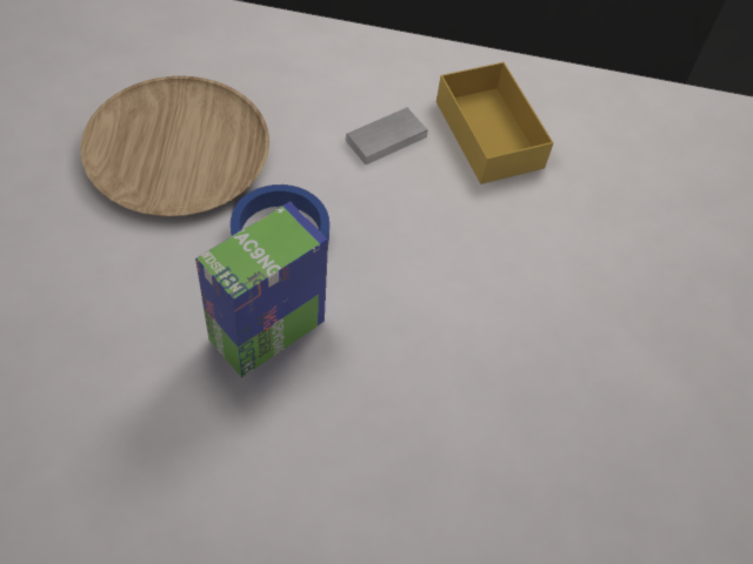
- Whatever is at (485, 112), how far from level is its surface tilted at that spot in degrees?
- 0 deg.
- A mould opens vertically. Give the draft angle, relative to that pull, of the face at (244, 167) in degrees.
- 73 deg.
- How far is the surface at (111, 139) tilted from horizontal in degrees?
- 15 deg.
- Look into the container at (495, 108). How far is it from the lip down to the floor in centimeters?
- 4 cm.
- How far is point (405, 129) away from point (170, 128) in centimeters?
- 24 cm.
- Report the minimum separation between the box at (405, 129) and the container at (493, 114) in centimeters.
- 3 cm.
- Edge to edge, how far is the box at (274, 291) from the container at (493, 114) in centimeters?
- 23 cm.
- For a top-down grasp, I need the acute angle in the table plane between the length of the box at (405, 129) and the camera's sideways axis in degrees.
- 33 deg.
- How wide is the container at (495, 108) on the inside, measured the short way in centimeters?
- 7 cm.
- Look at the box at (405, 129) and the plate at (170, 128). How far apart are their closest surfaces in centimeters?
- 8 cm.
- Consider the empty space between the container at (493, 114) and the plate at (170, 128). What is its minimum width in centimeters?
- 19 cm.
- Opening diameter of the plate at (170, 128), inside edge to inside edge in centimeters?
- 18 cm.
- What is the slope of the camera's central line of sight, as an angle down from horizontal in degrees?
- 56 deg.
